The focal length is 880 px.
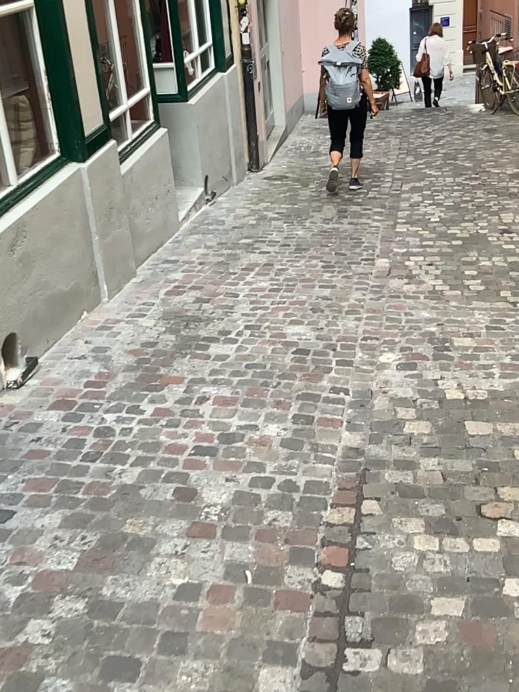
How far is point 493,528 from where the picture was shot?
2.66 meters

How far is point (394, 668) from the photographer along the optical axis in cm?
213

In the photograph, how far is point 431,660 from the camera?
2156 millimetres

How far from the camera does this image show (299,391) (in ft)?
12.0

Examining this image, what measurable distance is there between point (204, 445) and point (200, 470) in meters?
0.18

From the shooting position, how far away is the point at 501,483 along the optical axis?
2.91 meters

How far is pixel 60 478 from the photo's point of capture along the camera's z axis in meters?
3.02

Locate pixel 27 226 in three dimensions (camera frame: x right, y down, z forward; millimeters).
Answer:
(-1011, -518, 3803)

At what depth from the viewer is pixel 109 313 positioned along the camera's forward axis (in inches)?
180

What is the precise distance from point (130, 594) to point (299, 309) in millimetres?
2396

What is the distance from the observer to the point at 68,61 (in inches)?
174

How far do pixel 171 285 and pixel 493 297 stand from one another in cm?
178

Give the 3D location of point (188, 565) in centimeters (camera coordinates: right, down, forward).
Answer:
(-20, 62, 255)

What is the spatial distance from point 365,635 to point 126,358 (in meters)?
2.07

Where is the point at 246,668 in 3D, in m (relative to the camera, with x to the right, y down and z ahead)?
(-0.03, 0.77, 2.16)

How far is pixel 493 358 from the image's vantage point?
391 cm
